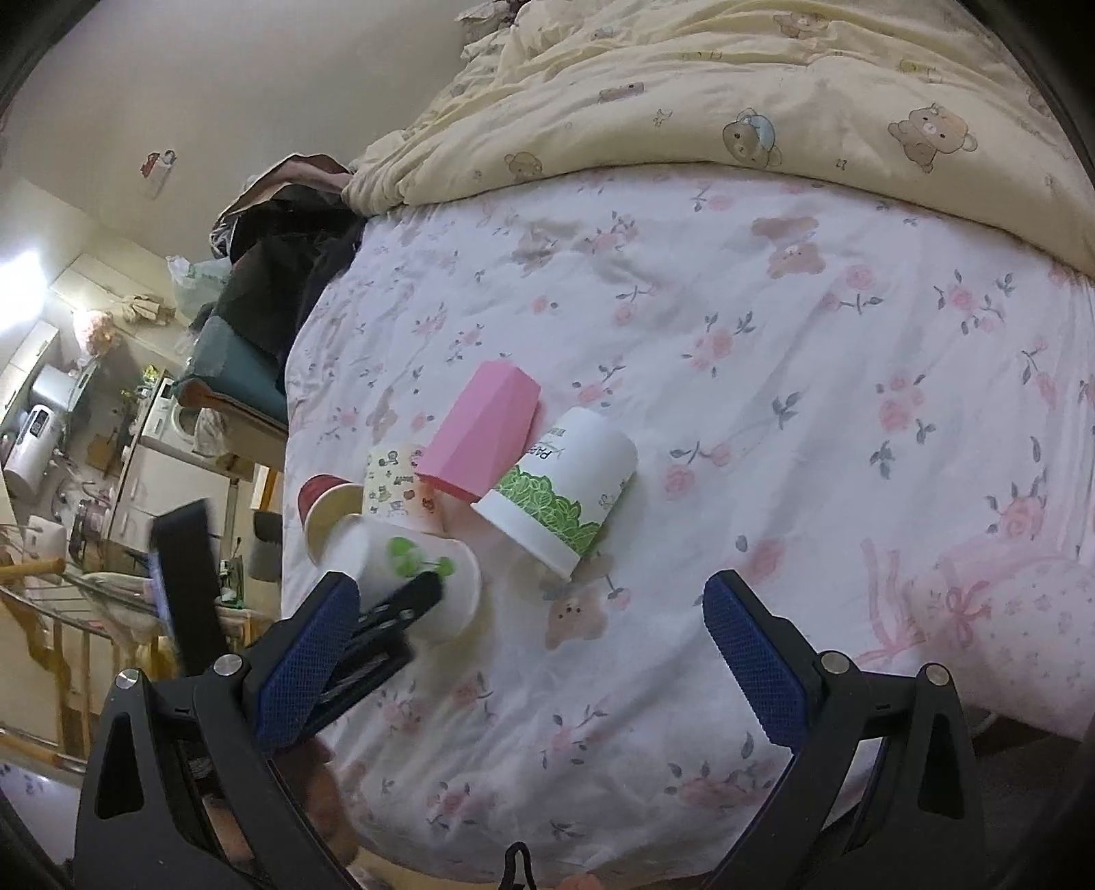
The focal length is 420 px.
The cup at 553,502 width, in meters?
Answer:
0.056 m
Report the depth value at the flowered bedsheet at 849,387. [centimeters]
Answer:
17.6 cm
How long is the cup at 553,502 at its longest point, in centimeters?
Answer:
8.2 cm
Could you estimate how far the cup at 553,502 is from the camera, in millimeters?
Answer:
213 mm
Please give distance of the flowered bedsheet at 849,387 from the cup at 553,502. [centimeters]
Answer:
17.4 cm
